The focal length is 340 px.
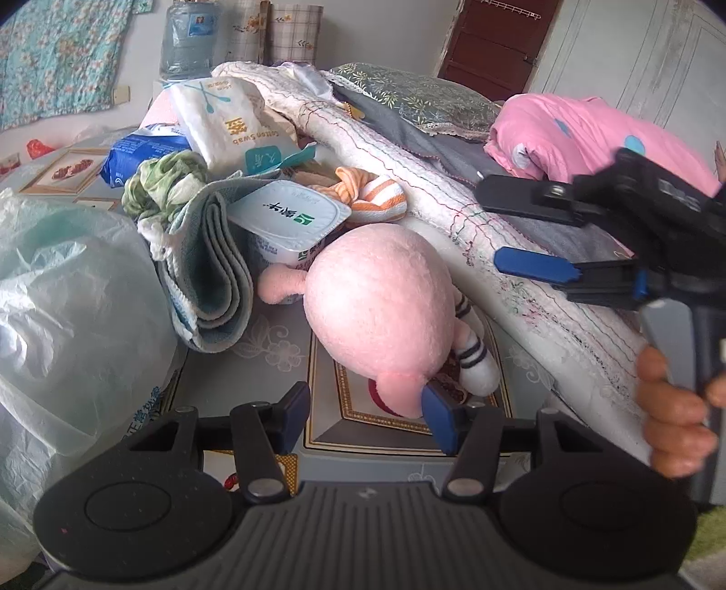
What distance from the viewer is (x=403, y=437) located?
17.7 centimetres

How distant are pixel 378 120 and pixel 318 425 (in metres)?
0.408

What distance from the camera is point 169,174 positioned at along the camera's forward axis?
0.171 metres

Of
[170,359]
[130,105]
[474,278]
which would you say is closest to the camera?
[170,359]

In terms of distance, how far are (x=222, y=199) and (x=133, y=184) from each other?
8.7 centimetres

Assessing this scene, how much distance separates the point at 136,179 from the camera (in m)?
0.187

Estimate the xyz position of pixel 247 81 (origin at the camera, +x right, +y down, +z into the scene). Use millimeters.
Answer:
(-111, -214, 254)

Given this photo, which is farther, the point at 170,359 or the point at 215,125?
the point at 215,125

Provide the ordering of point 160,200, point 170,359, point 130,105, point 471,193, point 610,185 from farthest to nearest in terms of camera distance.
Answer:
point 130,105 → point 471,193 → point 160,200 → point 170,359 → point 610,185

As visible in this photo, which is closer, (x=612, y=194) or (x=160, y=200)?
(x=612, y=194)

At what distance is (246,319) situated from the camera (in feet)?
0.573

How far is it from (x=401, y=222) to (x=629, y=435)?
268 millimetres

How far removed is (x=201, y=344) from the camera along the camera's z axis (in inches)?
5.70

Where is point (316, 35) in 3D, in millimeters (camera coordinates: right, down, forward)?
(-255, -1416, 1322)

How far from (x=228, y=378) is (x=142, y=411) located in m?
0.059

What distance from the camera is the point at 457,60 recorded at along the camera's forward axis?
7.174 ft

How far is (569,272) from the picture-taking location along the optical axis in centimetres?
19.6

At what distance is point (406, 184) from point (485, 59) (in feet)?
8.855

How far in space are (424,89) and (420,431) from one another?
0.673m

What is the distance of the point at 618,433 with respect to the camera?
0.645 ft

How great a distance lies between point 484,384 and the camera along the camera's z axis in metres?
0.191

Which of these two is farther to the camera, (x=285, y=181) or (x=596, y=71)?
(x=596, y=71)

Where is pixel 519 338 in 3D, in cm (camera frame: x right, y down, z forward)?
(12.0, 2.3, 24.6)
